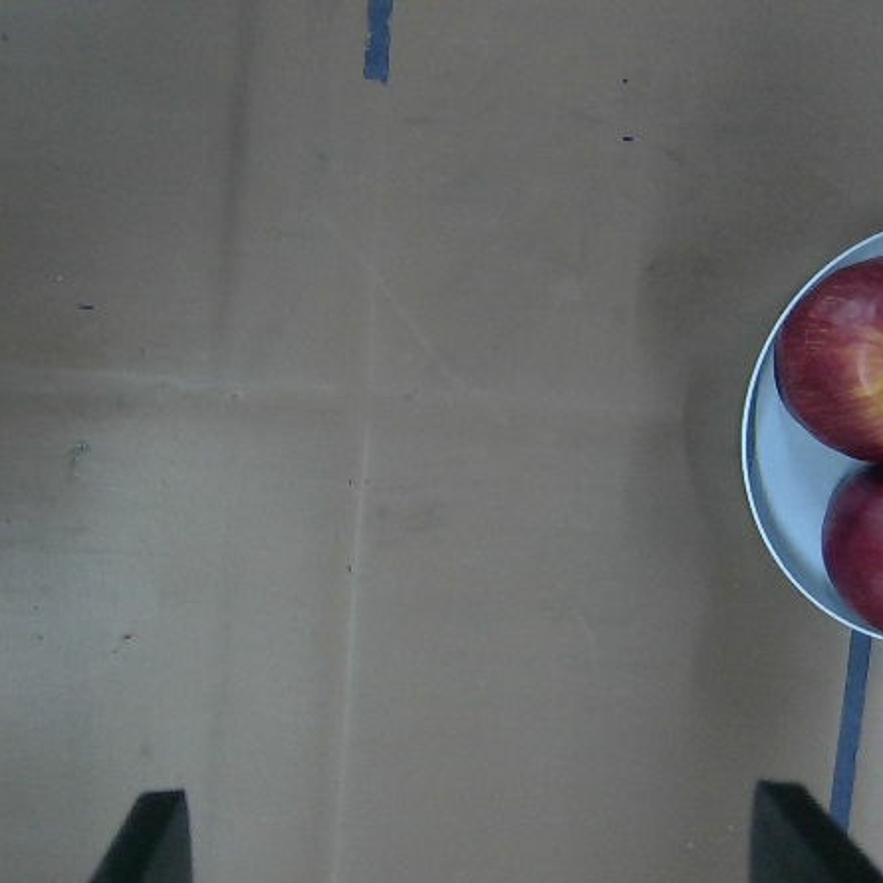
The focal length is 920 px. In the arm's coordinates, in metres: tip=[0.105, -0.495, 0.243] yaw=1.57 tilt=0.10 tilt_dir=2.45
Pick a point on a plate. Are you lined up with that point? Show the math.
Plate: pixel (768, 495)
Going straight down, the gripper lands at: (395, 593)
Gap right in the picture ≈ 0.164 m
Gap up in the picture ≈ 0.040 m
Picture right, in the arm's axes = (cos(yaw), sin(yaw)) = (cos(1.57), sin(1.57)) = (0.001, 1.000)
Picture up, in the arm's axes = (-sin(yaw), cos(yaw)) = (-1.000, 0.001)
Move = gap right × picture right + gap up × picture up = 0.164 × (0.001, 1.000) + 0.040 × (-1.000, 0.001) = (-0.040, 0.164) m
Goal = tip + move = (0.105, -0.495) + (-0.040, 0.164) = (0.065, -0.331) m
Distance to move = √((-0.040)² + 0.164²) = 0.169 m
Lined up (within 0.02 m)? 0.169 ≥ 0.02, so no
